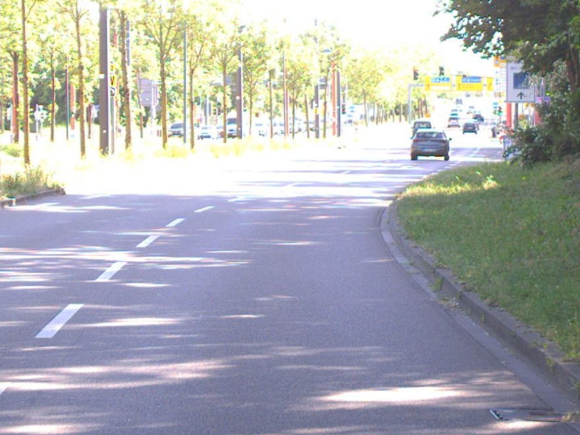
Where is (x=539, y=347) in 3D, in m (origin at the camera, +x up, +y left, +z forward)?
(-0.86, -1.66, 15.24)

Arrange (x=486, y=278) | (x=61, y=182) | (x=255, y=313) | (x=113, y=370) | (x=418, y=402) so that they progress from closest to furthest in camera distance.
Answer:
(x=418, y=402)
(x=113, y=370)
(x=255, y=313)
(x=486, y=278)
(x=61, y=182)

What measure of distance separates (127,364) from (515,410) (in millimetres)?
3006

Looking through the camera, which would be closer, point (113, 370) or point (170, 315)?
point (113, 370)

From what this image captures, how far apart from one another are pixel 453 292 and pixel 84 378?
8081 millimetres

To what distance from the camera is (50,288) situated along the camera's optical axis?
21047 millimetres

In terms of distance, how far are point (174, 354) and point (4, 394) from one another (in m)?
2.61

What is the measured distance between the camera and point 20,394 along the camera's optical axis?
42.3ft

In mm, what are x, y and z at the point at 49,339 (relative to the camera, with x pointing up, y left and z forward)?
(-858, 1712, 16197)

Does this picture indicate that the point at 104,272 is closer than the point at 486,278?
No

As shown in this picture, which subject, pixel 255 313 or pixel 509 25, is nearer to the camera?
pixel 255 313

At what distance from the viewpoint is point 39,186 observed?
44.3 meters

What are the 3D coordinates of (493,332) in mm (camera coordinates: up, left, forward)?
(-872, -1563, 17530)

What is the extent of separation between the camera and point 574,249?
2215cm

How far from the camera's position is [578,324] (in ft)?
51.3

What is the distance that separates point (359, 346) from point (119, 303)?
3.92 metres

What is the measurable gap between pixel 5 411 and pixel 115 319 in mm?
5858

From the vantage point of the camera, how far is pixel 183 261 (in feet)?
84.0

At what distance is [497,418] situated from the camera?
40.0ft

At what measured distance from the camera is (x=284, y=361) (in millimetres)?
15014

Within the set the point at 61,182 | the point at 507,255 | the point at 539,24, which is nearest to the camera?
the point at 507,255

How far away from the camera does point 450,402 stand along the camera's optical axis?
510 inches

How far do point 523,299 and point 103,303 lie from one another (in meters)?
3.75
